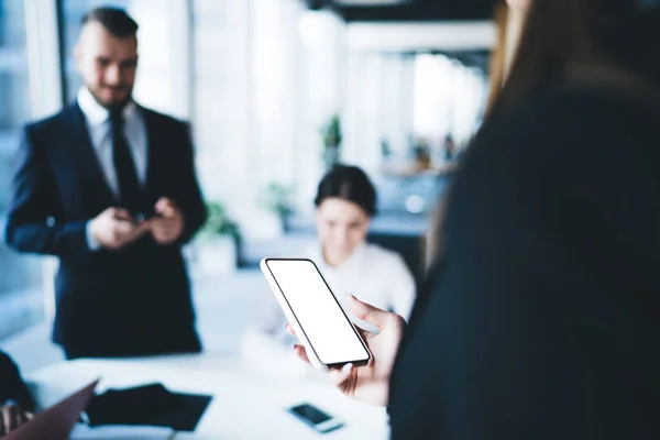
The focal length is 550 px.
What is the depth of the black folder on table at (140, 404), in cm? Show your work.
Endpoints: (88, 403), (205, 410)
Physical size ≈ 28.0 cm
Size in the image = √((205 − 88)² + (410 − 403)²) = 117 px
Depth = focal length × physical size ÷ size in the image = 550 × 28.0 ÷ 117 = 131.6 cm
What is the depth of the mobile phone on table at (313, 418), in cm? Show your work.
Endpoints: (294, 405), (336, 430)
Physical size ≈ 11.7 cm
Size in the image = √((336 − 294)² + (430 − 405)²) = 49 px
Depth = focal length × physical size ÷ size in the image = 550 × 11.7 ÷ 49 = 131.3 cm
